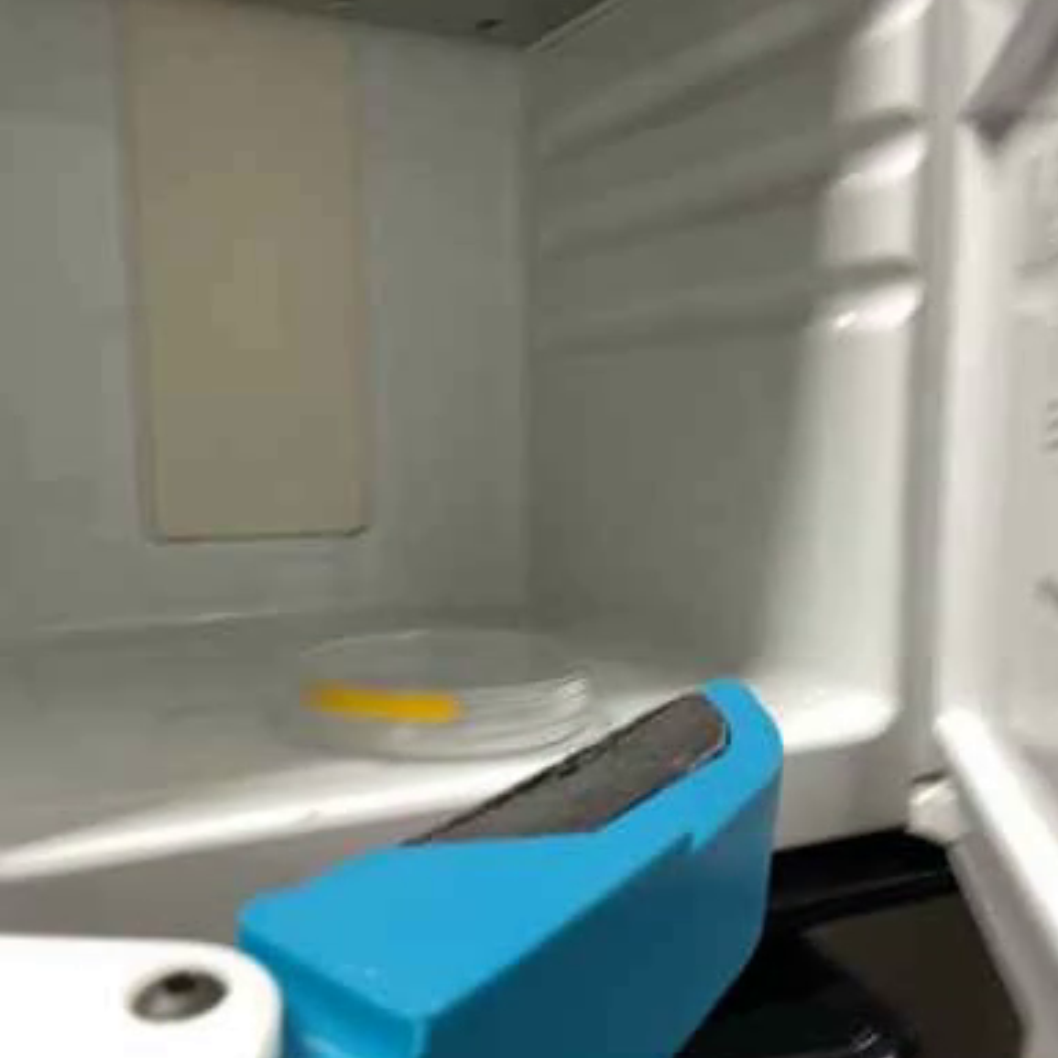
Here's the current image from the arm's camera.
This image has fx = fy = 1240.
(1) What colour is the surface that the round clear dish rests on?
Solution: White
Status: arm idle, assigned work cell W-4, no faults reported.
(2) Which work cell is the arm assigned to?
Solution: The arm is assigned to work cell W-4.
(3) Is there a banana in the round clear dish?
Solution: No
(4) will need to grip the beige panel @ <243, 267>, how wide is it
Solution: Width-wise, the beige panel @ <243, 267> comes in at 0.095 m.
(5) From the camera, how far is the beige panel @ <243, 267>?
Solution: In this image, the depth of the beige panel @ <243, 267> is roughly 0.526 m.
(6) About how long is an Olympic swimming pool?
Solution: 50 metres
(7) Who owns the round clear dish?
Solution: Can't tell from the photo.
